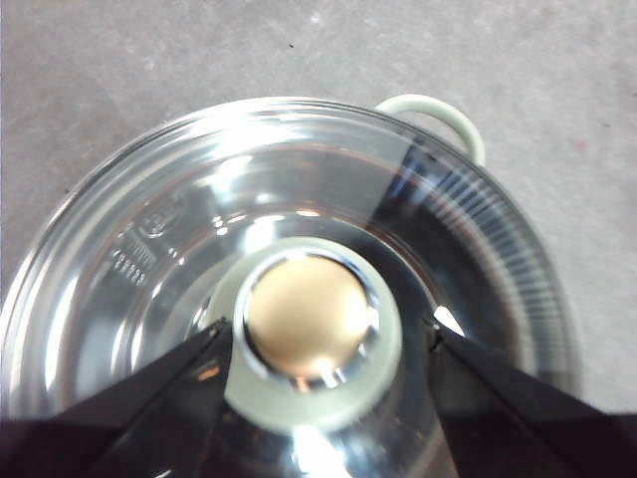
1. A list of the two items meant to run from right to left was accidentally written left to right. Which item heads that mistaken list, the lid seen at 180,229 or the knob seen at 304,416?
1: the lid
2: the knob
1
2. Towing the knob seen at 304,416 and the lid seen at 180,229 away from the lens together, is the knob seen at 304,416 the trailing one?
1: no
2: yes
2
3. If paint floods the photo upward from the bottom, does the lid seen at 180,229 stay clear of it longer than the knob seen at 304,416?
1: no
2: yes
2
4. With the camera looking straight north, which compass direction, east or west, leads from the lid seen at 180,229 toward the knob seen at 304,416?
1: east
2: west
1
